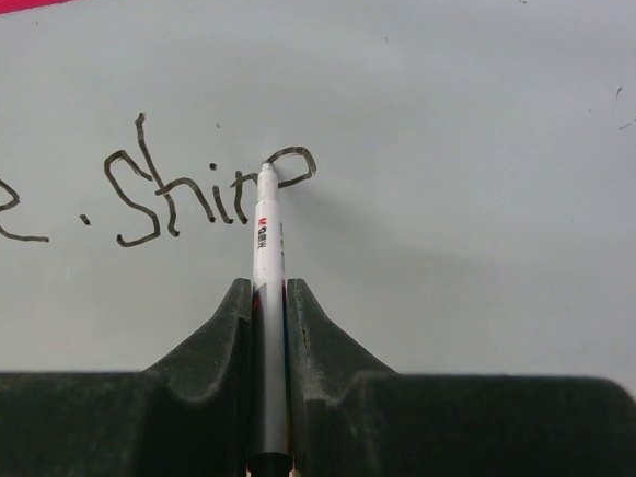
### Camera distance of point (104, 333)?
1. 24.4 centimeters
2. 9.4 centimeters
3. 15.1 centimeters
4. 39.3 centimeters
1

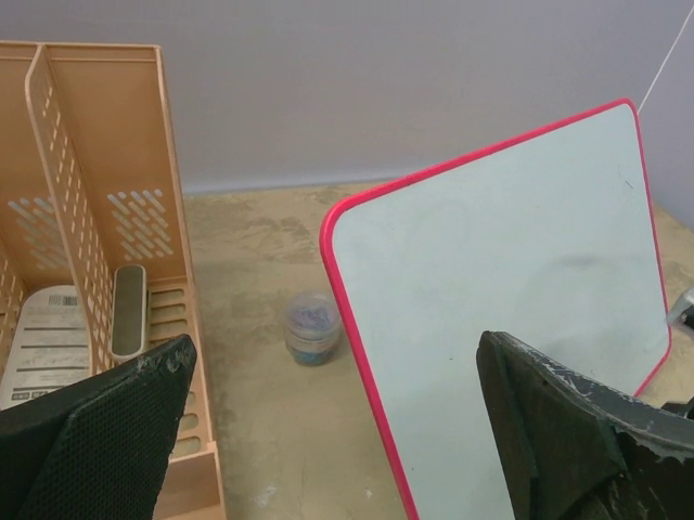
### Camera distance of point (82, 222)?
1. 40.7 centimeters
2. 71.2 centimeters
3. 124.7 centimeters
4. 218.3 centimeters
1

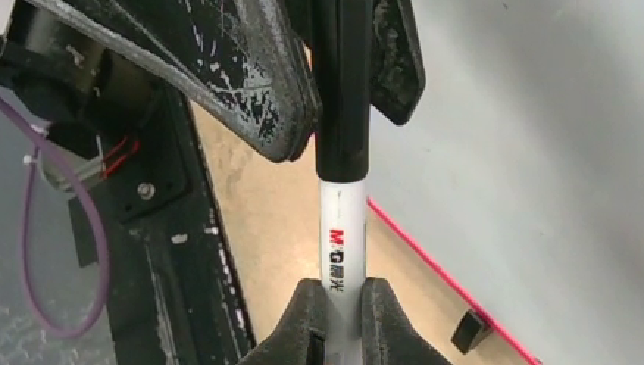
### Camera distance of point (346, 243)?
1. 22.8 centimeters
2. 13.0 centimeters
2

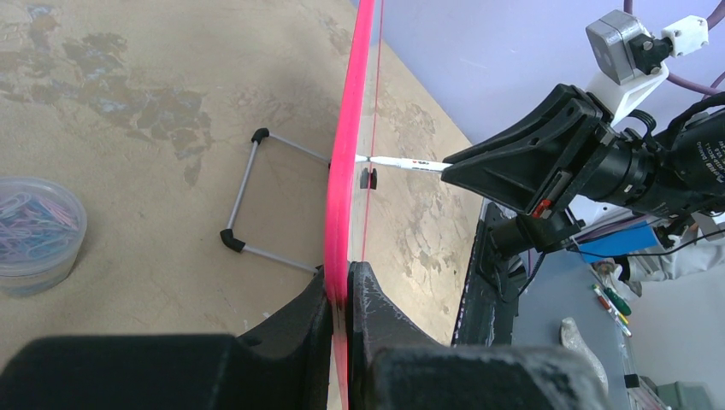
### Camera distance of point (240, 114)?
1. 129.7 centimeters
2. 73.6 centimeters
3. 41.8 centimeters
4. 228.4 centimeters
3

